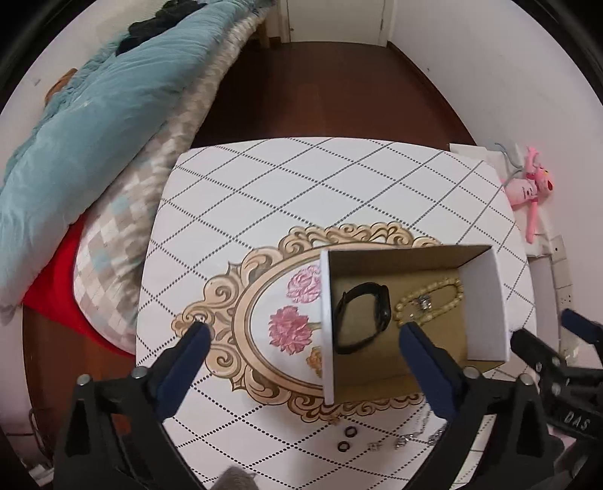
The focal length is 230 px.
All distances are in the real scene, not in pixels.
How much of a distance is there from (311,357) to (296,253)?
0.111m

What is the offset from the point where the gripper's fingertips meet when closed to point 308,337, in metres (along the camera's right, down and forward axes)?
(0.005, 0.046, 0.091)

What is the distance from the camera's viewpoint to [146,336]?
0.221 metres

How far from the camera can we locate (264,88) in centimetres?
105.9

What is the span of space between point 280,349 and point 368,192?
21.1 cm

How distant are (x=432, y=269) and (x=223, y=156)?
316mm

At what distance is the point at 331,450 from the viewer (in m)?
0.178

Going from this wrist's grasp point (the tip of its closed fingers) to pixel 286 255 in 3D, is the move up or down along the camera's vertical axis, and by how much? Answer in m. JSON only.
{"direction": "up", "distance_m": 0.035}

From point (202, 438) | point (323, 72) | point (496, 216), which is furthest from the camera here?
point (323, 72)

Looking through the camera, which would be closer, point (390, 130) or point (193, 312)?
point (193, 312)

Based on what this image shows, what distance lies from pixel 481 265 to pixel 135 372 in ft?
0.928

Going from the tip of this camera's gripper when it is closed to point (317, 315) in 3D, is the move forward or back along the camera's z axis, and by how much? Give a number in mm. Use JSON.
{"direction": "forward", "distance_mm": 98}

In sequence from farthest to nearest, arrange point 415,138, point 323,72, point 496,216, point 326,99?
point 323,72 → point 326,99 → point 415,138 → point 496,216

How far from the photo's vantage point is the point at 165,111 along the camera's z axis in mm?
309

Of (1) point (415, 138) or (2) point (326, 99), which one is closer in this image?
(1) point (415, 138)

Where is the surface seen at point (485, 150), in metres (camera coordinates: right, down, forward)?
(0.669, -0.384, 0.582)

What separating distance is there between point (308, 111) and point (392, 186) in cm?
92.9

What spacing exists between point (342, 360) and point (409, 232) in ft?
0.543

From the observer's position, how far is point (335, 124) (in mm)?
932

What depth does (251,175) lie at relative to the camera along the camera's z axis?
28.9cm

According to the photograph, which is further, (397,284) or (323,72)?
(323,72)

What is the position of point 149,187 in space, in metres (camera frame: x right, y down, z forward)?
(-0.247, -0.111, 0.301)

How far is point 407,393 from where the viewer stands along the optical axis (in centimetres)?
13.8

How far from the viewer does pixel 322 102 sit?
99.3cm

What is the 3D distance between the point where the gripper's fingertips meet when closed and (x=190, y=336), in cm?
6.4

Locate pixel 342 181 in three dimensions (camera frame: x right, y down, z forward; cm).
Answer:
(5.0, -9.5, 28.1)

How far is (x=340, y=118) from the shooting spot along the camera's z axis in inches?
37.31
